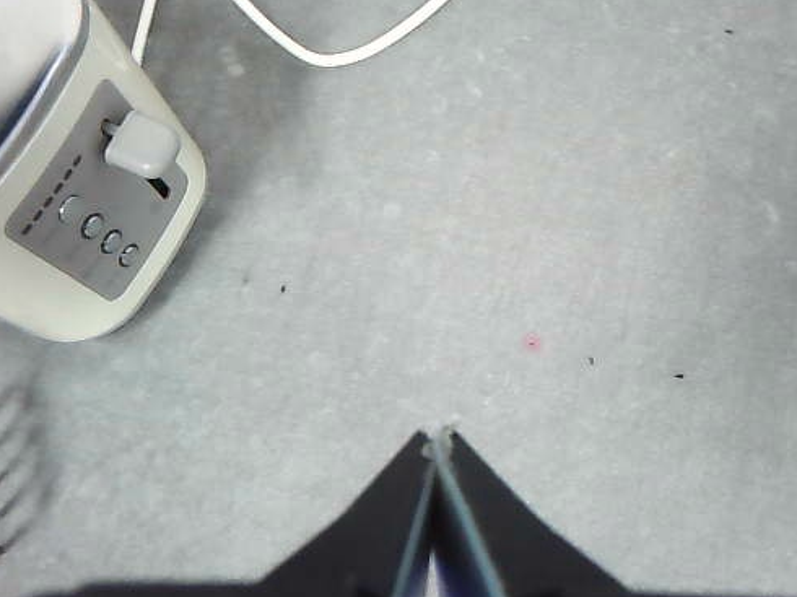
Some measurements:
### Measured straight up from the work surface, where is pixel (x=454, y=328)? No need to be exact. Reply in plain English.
It's 0 in up.

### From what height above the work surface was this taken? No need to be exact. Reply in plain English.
It's 17 in up.

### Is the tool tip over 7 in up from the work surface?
yes

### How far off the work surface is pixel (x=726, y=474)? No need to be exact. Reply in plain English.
It's 0 in up.

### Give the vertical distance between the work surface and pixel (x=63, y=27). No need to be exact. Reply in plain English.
It's 7 in up.

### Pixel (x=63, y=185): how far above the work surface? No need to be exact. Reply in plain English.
Its height is 5 in.

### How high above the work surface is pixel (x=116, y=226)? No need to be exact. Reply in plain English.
Its height is 3 in.

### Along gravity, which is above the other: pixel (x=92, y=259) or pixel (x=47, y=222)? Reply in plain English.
Pixel (x=47, y=222) is higher.

